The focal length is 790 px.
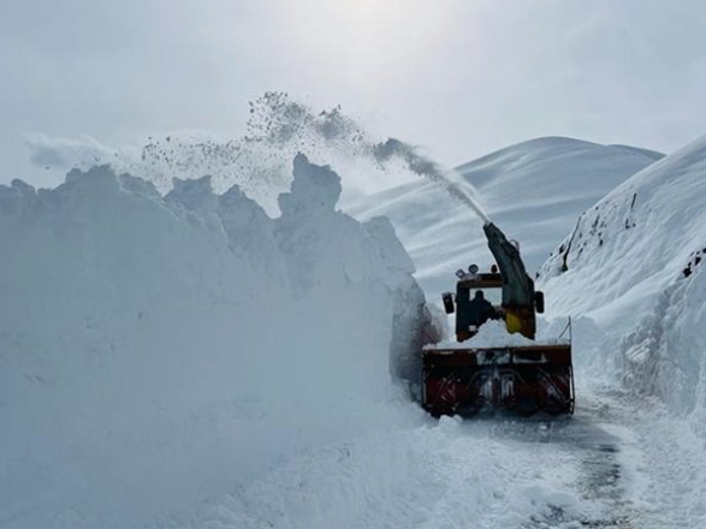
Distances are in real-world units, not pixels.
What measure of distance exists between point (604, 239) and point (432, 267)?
36.1m

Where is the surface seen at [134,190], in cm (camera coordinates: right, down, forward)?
(-203, -69, 738)

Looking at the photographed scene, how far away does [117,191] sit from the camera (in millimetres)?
6691

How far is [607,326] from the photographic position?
73.1 feet

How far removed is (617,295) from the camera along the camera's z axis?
28018 mm

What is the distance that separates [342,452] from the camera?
304 inches

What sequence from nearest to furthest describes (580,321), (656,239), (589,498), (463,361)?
(589,498), (463,361), (580,321), (656,239)

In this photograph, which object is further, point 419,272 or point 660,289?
point 419,272

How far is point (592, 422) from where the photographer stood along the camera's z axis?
12239mm

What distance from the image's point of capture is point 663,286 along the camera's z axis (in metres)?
23.5

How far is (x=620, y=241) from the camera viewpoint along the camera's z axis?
3362 cm

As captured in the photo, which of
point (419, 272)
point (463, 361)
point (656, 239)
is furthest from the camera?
point (419, 272)

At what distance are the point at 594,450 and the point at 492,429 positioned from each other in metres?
1.80

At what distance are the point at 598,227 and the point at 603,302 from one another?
10.3m

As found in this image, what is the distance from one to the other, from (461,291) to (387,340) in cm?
318

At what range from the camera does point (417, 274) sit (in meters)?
69.3

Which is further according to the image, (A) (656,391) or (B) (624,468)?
(A) (656,391)

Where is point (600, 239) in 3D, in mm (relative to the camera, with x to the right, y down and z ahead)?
(11306, -1126, 35965)

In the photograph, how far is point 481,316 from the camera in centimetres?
1584

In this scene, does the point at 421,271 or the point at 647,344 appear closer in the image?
the point at 647,344

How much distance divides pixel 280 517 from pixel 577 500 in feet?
10.7

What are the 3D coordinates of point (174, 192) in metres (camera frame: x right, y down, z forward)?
(-2.07, -0.83, 9.24)

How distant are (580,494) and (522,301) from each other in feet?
23.2
